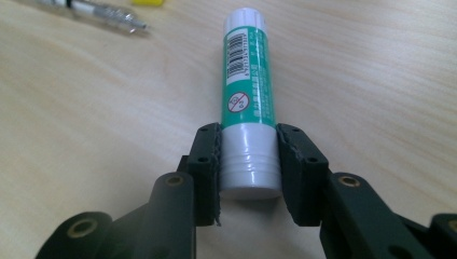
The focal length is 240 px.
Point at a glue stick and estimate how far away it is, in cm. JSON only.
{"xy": [249, 175], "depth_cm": 8.0}
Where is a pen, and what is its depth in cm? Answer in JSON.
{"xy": [118, 16], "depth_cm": 14.9}
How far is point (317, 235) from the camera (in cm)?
9.9
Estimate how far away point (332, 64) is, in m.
0.142
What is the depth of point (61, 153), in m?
0.116
